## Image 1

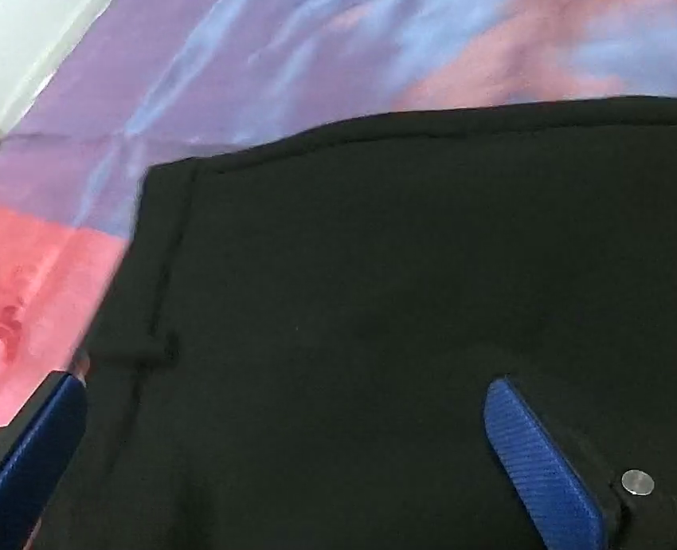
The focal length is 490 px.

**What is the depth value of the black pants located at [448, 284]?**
152 mm

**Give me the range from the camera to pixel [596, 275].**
137 mm

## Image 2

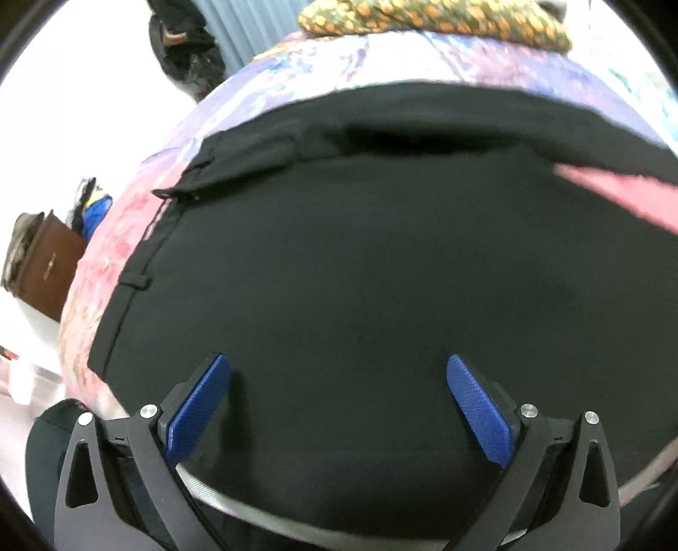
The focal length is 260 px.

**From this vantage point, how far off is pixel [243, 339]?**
124 mm

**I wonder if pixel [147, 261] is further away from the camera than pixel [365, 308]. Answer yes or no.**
yes

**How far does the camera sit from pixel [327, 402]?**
101 mm

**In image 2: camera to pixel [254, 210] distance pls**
163 mm

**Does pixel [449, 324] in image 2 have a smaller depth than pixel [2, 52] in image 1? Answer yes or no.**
yes

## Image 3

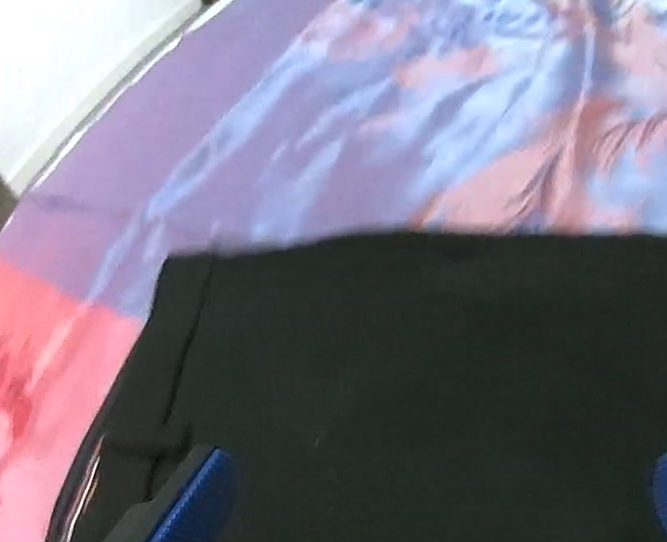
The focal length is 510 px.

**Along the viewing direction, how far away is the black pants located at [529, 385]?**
156 mm

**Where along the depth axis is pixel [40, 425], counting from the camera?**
223 mm

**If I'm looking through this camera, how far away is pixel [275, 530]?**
142 mm

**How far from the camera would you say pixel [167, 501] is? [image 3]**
88 mm

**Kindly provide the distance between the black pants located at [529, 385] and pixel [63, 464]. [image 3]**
208 mm

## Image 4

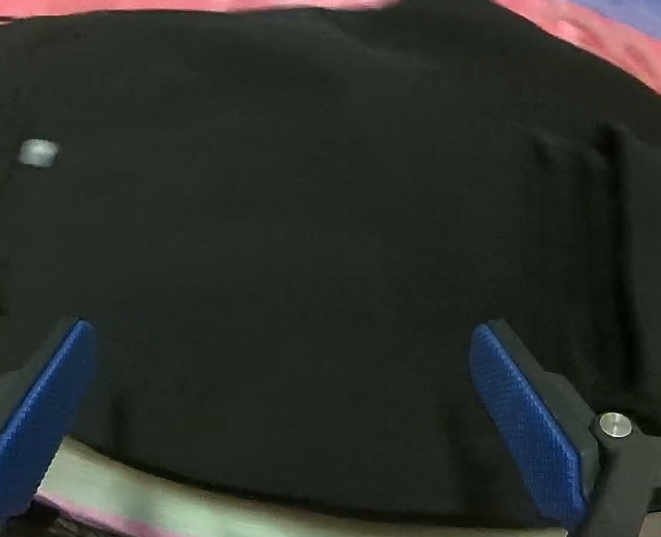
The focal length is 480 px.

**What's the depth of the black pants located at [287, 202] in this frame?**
157 mm

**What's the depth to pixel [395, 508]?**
137 mm

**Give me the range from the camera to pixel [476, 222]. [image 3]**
219 mm

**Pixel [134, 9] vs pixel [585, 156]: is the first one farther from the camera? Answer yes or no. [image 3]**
yes

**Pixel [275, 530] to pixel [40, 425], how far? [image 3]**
158 mm

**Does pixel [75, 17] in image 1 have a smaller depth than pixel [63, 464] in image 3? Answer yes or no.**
no

